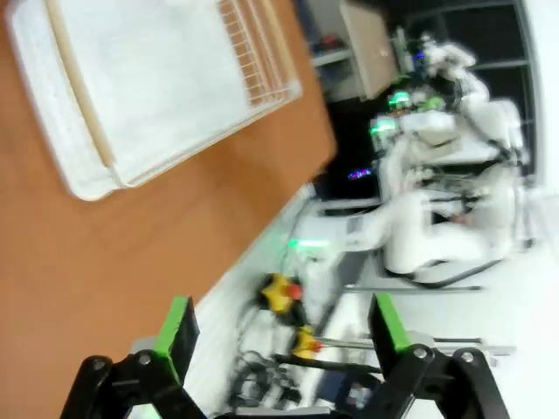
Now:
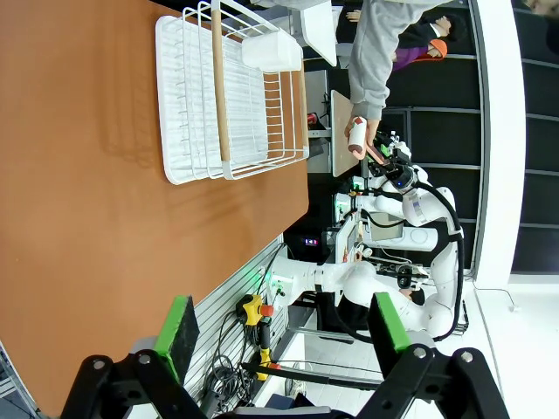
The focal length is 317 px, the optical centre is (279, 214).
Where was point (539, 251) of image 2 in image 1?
out of view
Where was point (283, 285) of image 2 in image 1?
[313, 250]
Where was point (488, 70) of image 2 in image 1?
out of view
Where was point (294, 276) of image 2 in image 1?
[325, 238]
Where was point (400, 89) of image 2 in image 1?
out of view
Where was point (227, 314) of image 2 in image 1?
[245, 303]
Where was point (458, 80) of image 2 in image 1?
out of view
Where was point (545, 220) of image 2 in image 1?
out of view
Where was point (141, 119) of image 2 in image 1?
[18, 139]
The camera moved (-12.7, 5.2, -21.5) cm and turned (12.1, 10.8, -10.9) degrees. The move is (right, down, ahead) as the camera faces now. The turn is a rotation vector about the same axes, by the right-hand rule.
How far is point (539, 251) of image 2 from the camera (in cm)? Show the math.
Same point in image 1: out of view, so can't triangulate
Depth ≈ 312.6 cm
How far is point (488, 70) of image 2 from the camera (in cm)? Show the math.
Same point in image 1: out of view, so can't triangulate
Depth ≈ 268.6 cm
